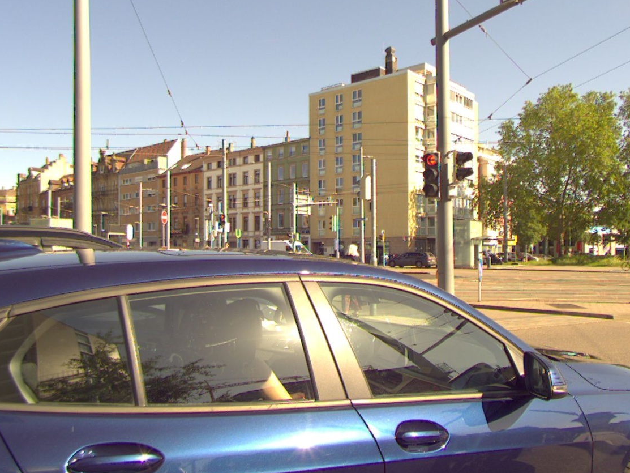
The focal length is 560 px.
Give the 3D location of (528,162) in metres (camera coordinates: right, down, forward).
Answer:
(25.33, -8.39, 67.62)

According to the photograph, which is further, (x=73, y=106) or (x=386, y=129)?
(x=386, y=129)

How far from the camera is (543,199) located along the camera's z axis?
70.0 metres

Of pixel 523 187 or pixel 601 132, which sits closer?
pixel 601 132

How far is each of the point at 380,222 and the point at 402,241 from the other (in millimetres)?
3694

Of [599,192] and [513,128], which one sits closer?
[599,192]

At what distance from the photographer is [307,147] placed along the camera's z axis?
78377mm

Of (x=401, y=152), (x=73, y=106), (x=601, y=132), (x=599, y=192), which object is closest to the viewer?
(x=73, y=106)

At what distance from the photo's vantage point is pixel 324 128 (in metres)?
76.6

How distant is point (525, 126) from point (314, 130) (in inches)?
1064

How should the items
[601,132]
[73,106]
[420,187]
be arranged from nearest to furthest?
[73,106], [420,187], [601,132]

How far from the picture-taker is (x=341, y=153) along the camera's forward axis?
74613 millimetres

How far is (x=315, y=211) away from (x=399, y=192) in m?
13.5

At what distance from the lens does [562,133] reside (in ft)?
193

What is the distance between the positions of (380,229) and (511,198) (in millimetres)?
15730

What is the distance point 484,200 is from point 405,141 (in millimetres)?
11550

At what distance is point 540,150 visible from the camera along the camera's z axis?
67396mm

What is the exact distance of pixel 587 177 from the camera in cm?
6227

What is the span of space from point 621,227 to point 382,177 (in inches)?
1048

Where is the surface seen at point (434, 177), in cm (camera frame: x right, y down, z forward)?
(221, -105, 1044)

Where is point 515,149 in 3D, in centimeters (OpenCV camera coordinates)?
(2553, -1059, 7235)

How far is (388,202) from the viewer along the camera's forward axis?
69.9m

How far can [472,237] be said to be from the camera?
172 ft
